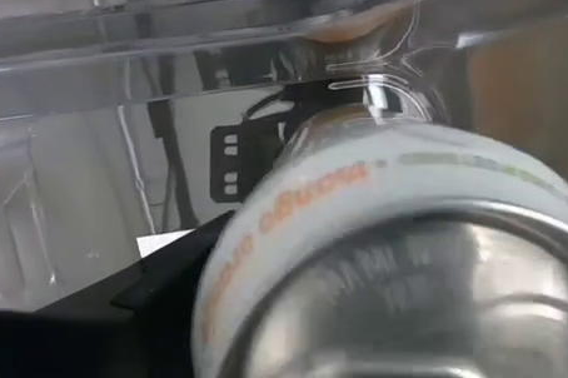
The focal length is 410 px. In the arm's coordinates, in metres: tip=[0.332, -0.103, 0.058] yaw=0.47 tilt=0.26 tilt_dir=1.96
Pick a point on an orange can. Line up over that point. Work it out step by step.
Orange can: pixel (408, 239)
Spot straight below the gripper: (374, 224)
Gap right in the picture ≈ -0.001 m
Gap up in the picture ≈ 0.012 m (as if seen from straight overhead; perspective puts the point's pixel below the landing spot)
Picture right, in the arm's axes = (cos(yaw), sin(yaw)) = (cos(0.47), sin(0.47)) = (0.892, 0.453)
Picture up, in the arm's axes = (-sin(yaw), cos(yaw)) = (-0.453, 0.892)
Move = gap right · picture right + gap up · picture up = -0.001 · (0.892, 0.453) + 0.012 · (-0.453, 0.892) = (-0.006, 0.010) m
New position = tip + move = (0.332, -0.103) + (-0.006, 0.010) = (0.326, -0.093) m
Distance to move = √((-0.006)² + 0.010²) = 0.012 m
Lined up before moving (within 0.02 m)? 0.012 < 0.02, so yes
